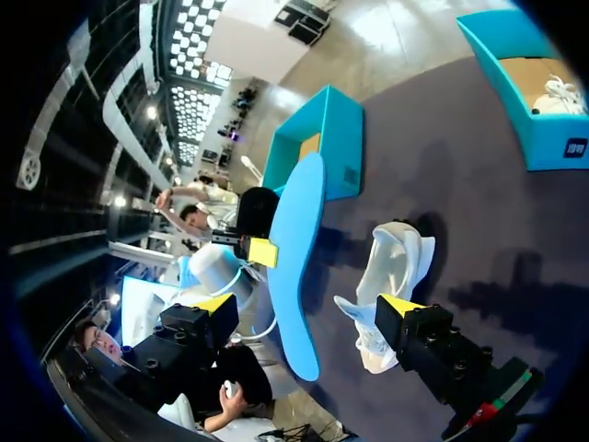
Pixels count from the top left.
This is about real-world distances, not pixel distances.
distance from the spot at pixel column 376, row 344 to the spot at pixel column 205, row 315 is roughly 27.6 cm
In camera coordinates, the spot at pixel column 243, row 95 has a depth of 601.2 cm.
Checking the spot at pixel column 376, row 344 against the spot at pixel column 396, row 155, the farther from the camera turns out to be the spot at pixel column 396, row 155.
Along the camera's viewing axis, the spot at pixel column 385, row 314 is 9.7 cm out.
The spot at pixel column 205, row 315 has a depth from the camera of 7.1 cm.
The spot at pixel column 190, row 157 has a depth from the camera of 660.0 cm.
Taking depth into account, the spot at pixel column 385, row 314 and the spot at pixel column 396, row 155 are 40.7 cm apart.
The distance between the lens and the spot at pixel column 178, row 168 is 642.2 cm.
